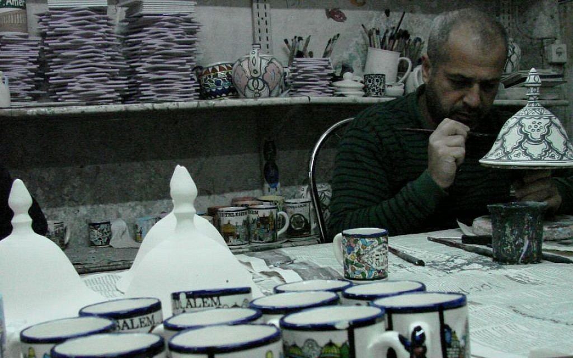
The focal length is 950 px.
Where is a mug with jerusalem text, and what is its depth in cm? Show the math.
Location: (128, 312)
Endpoints: (80, 309), (163, 315)
Size in the image = √((163 − 80)² + (315 − 309)²) = 83 px
True size ≈ 7.2 cm
Depth = focal length × true size ÷ size in the image = 950 × 7.2 ÷ 83 = 82.4 cm
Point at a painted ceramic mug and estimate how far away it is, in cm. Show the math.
Location: (207, 319)
Endpoints: (153, 330), (259, 311)
Size in the image = √((259 − 153)² + (330 − 311)²) = 108 px
True size ≈ 9.0 cm
Depth = focal length × true size ÷ size in the image = 950 × 9.0 ÷ 108 = 79.2 cm
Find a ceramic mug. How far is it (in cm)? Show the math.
Location: (228, 342)
Endpoints: (168, 344), (281, 339)
Size in the image = √((281 − 168)² + (344 − 339)²) = 113 px
True size ≈ 8.5 cm
Depth = focal length × true size ÷ size in the image = 950 × 8.5 ÷ 113 = 71.5 cm
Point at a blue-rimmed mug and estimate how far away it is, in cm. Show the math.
Location: (112, 346)
Endpoints: (51, 349), (164, 344)
Size in the image = √((164 − 51)² + (349 − 344)²) = 113 px
True size ≈ 8.7 cm
Depth = focal length × true size ÷ size in the image = 950 × 8.7 ÷ 113 = 73.1 cm
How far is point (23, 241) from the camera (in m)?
1.057
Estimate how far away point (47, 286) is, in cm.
105.6
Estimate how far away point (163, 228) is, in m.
1.191
